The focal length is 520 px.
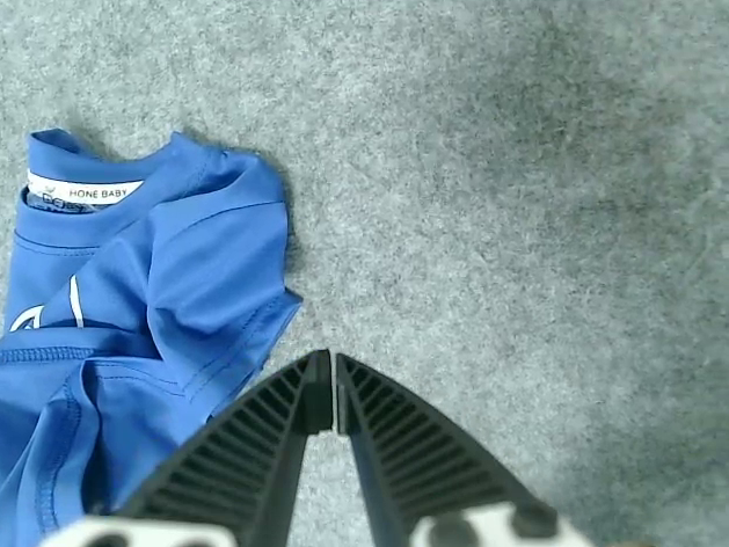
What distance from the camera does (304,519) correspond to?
27.6 centimetres

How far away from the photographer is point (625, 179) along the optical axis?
0.776ft

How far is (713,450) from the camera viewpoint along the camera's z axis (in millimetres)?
237

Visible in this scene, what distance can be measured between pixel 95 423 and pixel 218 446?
19.8 centimetres

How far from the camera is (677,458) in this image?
9.46 inches

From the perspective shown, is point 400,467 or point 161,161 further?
point 161,161

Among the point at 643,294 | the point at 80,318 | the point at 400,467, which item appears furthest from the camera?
the point at 80,318

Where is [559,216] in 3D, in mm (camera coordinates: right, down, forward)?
(90, -26, 243)

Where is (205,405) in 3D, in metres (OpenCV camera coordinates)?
(-0.073, 0.061, 0.242)

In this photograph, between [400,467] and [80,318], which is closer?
[400,467]

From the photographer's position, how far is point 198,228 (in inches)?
9.55

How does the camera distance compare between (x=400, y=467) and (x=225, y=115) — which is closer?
(x=400, y=467)

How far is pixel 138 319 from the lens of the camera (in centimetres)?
26.9

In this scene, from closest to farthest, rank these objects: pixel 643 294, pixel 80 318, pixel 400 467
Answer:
pixel 400 467
pixel 643 294
pixel 80 318

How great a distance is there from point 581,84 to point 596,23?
2.7 centimetres

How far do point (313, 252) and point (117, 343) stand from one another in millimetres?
108

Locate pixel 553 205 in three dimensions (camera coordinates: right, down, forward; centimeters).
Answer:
(8.7, -3.1, 24.3)

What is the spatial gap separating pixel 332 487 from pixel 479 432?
8.2 cm

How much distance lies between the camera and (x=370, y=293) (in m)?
0.262

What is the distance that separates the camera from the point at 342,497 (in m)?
0.271

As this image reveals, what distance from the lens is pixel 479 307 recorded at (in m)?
0.252

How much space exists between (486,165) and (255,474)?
19.5 centimetres
